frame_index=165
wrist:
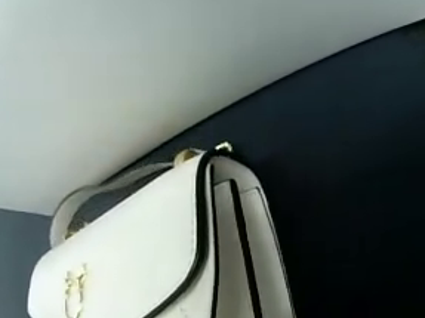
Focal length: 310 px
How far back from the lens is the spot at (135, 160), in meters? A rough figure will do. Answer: 0.23 m
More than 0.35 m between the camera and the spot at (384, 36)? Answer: no
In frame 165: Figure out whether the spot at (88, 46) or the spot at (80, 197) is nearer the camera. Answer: the spot at (88, 46)
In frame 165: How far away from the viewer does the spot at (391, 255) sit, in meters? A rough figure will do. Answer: 0.11 m
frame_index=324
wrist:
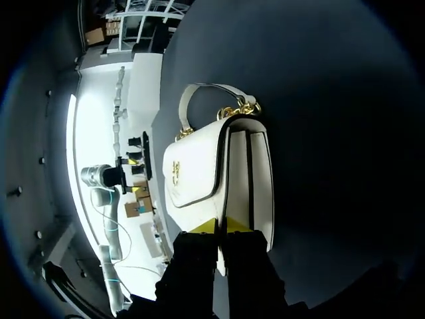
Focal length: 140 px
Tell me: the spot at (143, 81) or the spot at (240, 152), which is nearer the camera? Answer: the spot at (240, 152)
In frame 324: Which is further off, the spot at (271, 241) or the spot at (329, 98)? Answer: the spot at (271, 241)
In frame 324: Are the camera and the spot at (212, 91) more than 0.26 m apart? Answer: no
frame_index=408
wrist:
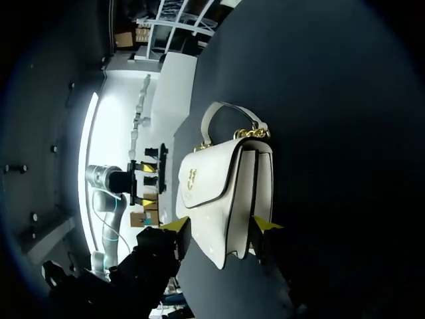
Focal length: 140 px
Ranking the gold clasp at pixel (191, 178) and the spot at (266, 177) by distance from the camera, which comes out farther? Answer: the gold clasp at pixel (191, 178)
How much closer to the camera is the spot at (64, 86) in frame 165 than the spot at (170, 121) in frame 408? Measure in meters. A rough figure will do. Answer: 0.39 m
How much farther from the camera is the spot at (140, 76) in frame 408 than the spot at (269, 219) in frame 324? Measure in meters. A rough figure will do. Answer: 2.36 m
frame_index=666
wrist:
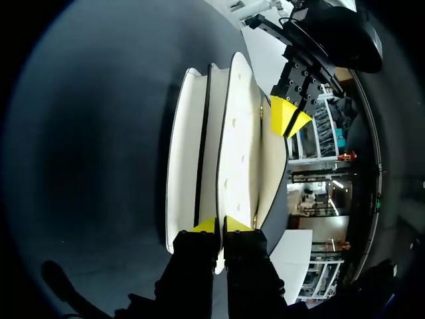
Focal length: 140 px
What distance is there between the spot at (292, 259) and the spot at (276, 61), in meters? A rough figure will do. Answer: 0.65 m
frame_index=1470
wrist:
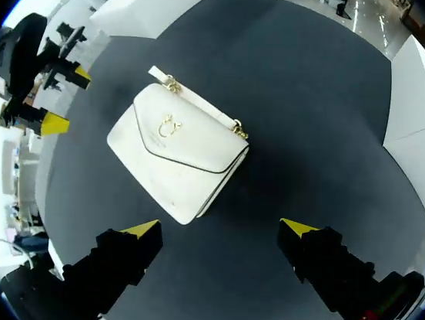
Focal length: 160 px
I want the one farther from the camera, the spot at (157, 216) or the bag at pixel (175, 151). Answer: the spot at (157, 216)
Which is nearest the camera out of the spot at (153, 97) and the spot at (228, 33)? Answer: the spot at (153, 97)
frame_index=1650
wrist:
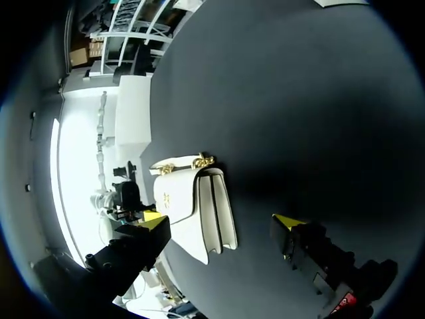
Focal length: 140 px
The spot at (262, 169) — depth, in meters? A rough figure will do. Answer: 0.15 m
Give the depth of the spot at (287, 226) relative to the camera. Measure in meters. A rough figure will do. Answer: 0.08 m
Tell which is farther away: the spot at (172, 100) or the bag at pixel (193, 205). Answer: the spot at (172, 100)
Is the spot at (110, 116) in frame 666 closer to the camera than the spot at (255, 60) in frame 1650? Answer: yes
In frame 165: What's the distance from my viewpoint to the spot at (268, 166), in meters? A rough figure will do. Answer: 0.16 m
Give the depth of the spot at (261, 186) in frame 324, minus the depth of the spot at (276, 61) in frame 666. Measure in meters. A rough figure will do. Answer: -0.21 m
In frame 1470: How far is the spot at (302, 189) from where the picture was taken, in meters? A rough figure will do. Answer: 0.21 m
